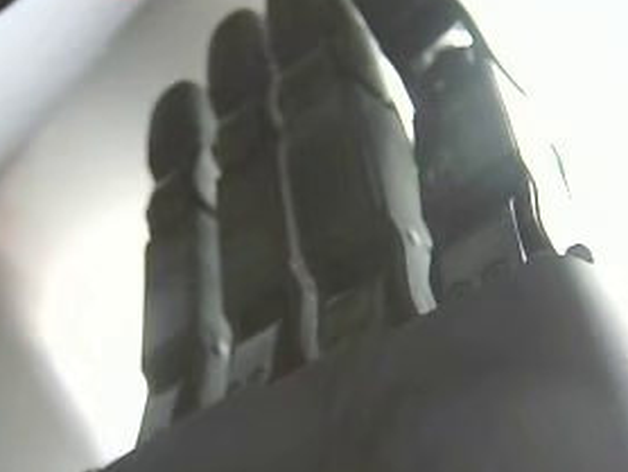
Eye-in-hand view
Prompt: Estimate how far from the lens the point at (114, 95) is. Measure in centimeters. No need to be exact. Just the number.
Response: 41

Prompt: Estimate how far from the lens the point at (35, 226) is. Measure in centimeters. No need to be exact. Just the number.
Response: 45

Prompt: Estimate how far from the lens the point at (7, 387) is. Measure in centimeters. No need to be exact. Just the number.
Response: 50

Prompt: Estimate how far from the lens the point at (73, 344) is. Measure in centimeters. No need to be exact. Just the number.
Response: 47

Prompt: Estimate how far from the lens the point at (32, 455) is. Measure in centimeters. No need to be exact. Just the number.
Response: 52

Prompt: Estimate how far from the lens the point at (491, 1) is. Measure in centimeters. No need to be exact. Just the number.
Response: 36

